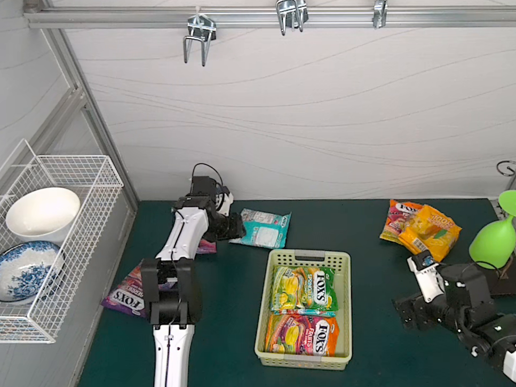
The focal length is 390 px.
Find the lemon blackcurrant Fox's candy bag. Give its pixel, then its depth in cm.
(311, 334), 93.0 cm
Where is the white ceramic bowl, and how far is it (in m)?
(34, 214), 0.786 m
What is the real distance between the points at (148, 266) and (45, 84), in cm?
52.8
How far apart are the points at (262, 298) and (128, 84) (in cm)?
62.2
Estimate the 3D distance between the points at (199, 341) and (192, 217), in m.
0.258
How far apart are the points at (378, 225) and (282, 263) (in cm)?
32.4
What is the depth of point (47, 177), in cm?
80.1
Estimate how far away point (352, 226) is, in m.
1.180
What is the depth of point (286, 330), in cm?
93.6
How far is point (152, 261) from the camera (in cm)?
70.6
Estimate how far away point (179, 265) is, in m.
0.700
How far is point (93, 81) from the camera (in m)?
0.958
